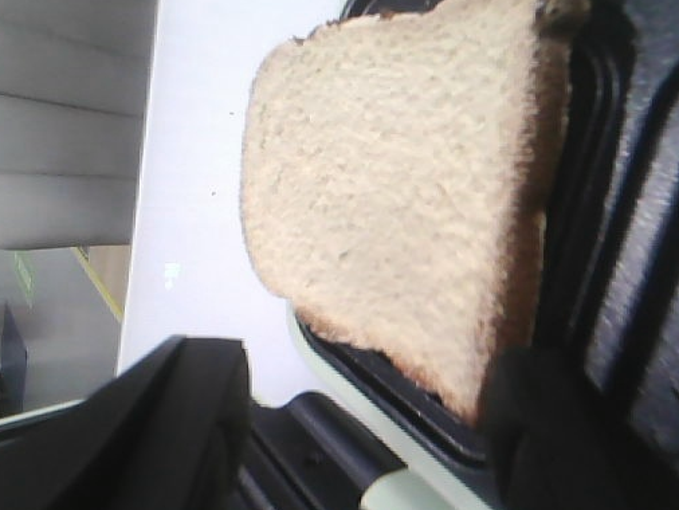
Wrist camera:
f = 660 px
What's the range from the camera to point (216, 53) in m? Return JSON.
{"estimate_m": 0.459}

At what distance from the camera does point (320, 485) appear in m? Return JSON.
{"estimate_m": 0.202}

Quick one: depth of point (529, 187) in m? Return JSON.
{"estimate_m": 0.154}

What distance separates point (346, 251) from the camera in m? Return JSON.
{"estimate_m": 0.206}

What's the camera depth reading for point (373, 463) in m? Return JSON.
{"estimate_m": 0.205}

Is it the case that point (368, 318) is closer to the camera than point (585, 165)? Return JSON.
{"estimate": false}

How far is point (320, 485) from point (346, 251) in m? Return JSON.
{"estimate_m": 0.071}

